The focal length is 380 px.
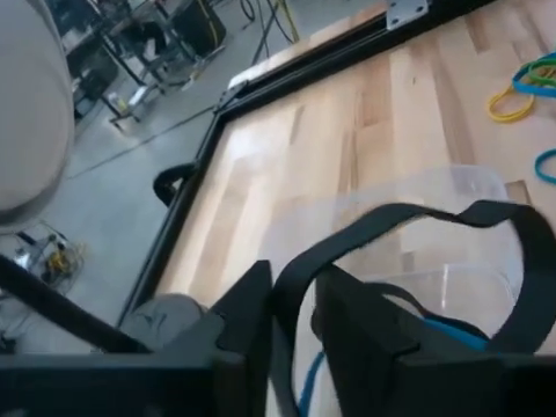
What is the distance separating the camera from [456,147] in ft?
1.053

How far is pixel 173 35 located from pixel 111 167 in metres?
1.408

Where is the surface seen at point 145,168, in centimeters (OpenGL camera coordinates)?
(-113.0, 34.0, -314.3)

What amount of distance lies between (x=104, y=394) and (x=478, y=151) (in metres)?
0.330

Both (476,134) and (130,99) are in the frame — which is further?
(130,99)

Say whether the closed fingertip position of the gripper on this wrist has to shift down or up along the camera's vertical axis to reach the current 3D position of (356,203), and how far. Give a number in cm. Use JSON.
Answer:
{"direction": "up", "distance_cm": 2.5}

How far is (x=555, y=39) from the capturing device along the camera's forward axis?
340 millimetres

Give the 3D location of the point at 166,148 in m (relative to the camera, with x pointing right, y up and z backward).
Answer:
(-0.961, 0.512, -3.181)

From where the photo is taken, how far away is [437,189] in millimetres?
304

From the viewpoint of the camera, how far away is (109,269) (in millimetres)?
2353

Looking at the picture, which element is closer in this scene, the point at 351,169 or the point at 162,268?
the point at 351,169

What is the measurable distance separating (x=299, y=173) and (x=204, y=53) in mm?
3750

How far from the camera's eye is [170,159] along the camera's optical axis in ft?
9.790

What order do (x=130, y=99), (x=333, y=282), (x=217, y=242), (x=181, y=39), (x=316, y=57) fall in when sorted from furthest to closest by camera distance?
(x=130, y=99)
(x=181, y=39)
(x=316, y=57)
(x=217, y=242)
(x=333, y=282)

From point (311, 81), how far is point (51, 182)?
0.424 metres

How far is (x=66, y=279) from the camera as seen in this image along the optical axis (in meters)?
2.571

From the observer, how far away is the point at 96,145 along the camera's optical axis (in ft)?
14.390

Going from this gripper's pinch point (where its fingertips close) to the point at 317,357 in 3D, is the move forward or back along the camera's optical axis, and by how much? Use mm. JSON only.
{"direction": "forward", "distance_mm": 128}

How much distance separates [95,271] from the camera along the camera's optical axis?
2.425 m

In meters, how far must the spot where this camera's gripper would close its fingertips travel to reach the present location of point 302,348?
0.179

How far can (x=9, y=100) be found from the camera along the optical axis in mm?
156

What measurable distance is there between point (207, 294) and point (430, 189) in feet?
0.734

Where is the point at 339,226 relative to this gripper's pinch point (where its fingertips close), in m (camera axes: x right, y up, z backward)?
(0.049, 0.004, -0.224)

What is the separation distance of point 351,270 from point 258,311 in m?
0.233

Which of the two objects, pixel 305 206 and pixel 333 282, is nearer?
pixel 333 282

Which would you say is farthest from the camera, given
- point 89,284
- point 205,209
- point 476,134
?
point 89,284

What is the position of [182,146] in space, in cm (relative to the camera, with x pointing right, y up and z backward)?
(-77.6, 50.2, -301.1)
